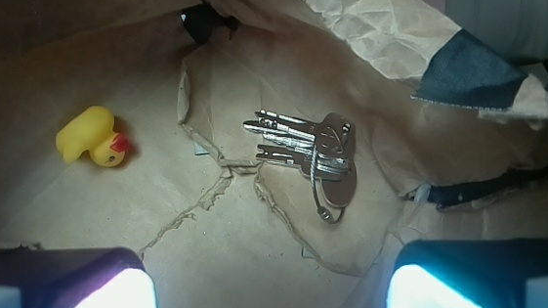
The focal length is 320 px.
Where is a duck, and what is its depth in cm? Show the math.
Location: (92, 133)
Endpoints: (64, 160), (114, 129)
Size in pixels = √((114 − 64)² + (160 − 129)²) = 59 px
Physical size ≈ 2.7 cm
Depth = focal length × physical size / size in pixels = 320 × 2.7 / 59 = 14.6 cm
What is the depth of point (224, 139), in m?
0.178
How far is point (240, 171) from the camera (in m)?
0.171
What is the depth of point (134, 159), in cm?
17.1
